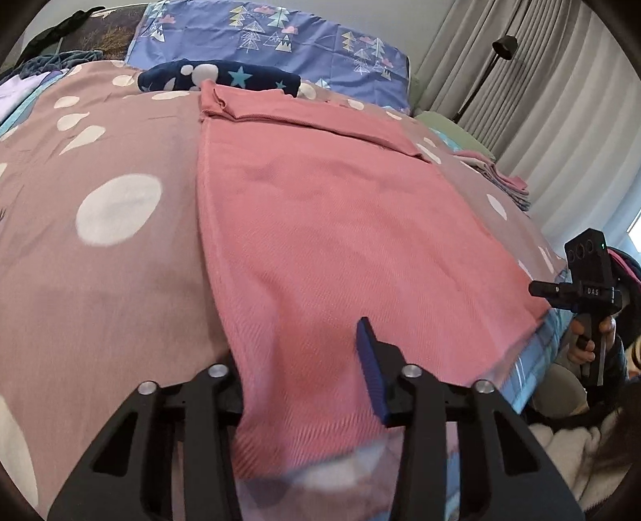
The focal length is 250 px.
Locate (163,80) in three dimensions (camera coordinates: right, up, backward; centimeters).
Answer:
(-33.7, 39.0, -35.4)

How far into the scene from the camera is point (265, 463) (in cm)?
7.2

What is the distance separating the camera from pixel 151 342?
88 millimetres

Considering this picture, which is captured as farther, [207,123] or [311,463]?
[207,123]

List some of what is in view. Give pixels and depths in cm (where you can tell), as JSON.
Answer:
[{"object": "navy star-print cloth", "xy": [222, 77], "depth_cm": 40.4}, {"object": "dotted mauve bedspread", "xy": [97, 262]}, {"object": "blue pillow", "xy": [271, 39]}, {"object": "pink garment", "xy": [340, 225], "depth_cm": 18.4}, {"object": "curtains", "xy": [563, 100]}]

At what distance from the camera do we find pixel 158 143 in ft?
0.61

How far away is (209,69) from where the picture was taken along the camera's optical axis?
38.3 cm

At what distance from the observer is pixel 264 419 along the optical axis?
0.268ft

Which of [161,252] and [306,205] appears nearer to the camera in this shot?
[161,252]

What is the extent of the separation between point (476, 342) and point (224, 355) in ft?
0.55

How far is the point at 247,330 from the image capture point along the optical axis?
3.99 inches

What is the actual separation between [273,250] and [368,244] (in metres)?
0.07

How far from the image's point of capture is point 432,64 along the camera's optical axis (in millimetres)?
1265

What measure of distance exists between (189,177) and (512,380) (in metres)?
0.30

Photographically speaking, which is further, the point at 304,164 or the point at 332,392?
the point at 304,164

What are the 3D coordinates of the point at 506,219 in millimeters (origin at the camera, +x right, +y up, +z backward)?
(377, 83, -398)

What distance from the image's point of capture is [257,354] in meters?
0.10

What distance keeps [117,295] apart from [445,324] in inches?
7.79
